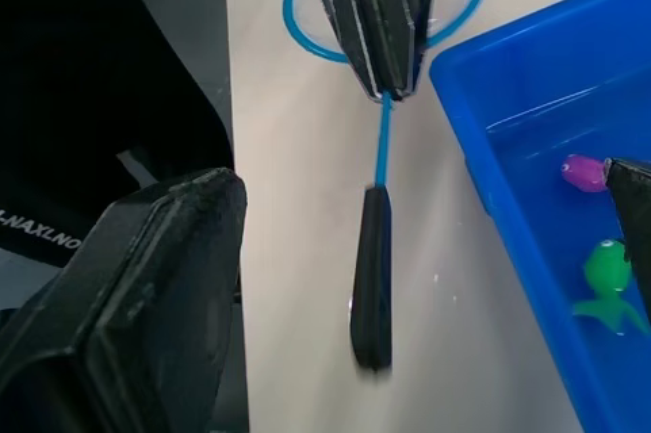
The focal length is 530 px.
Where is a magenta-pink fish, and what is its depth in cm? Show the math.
Position in the image: (584, 172)
Endpoints: (584, 156), (584, 191)
Size in pixels = 191 − 156 = 35 px
Physical size ≈ 1.7 cm
Distance = focal length × physical size ÷ size in pixels = 530 × 1.7 ÷ 35 = 25.7 cm
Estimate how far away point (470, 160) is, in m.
0.204
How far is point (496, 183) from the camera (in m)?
0.198
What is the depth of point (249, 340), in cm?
29.0
